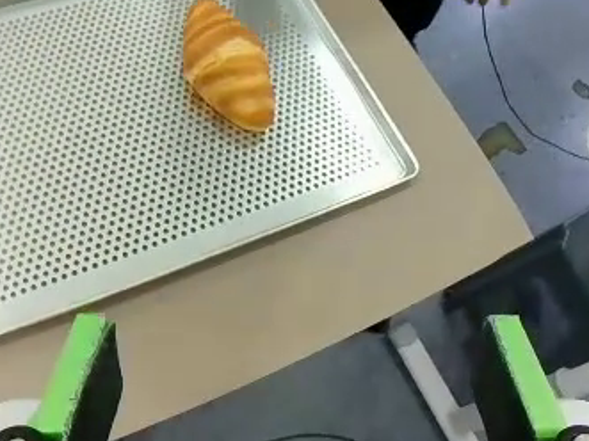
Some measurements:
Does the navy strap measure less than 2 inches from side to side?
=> navy strap not visible
